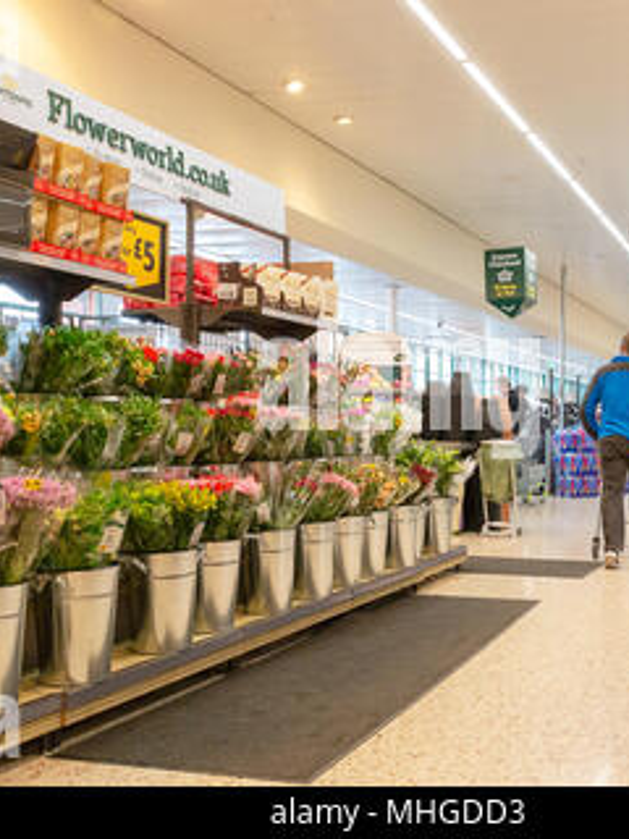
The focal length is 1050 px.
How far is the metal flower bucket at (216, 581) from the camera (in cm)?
384.8
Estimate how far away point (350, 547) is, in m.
4.961
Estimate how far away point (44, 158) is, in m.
3.631
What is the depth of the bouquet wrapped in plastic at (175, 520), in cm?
356.2
